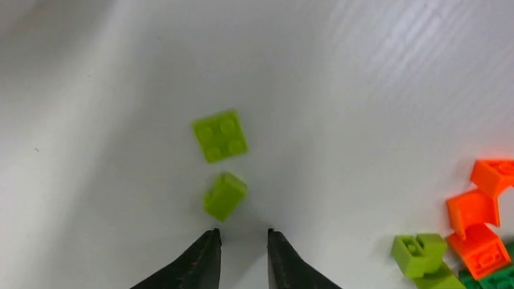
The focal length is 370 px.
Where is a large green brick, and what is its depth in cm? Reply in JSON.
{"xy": [418, 255], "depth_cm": 14.9}
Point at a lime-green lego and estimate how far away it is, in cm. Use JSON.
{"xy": [219, 132], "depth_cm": 12.7}
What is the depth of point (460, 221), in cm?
14.5
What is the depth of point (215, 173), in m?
0.137
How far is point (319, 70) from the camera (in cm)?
12.0
